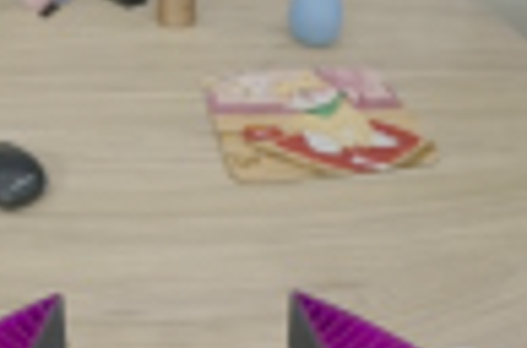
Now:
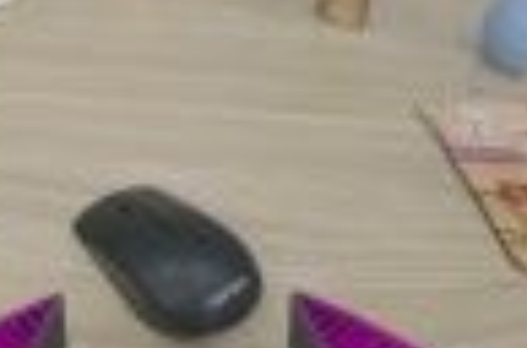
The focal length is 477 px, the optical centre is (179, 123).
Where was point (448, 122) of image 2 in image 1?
[222, 88]
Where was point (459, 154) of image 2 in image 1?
[218, 110]
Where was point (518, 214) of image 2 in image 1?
[253, 147]
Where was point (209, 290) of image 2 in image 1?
[12, 182]
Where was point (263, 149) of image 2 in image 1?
[78, 117]
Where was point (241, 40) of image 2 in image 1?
[91, 48]
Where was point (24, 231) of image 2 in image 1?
out of view
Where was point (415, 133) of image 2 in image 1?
[192, 99]
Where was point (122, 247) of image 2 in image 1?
out of view
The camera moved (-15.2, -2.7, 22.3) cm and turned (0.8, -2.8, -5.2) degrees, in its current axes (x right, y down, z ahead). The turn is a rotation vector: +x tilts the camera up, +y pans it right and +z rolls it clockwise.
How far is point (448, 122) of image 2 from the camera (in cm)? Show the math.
Match in image 1: (222, 88)
Lens distortion: too large to triangulate
Estimated depth ≈ 37.9 cm
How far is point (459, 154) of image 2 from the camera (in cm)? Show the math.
Match in image 1: (218, 110)
Lens distortion: too large to triangulate
Estimated depth ≈ 34.0 cm
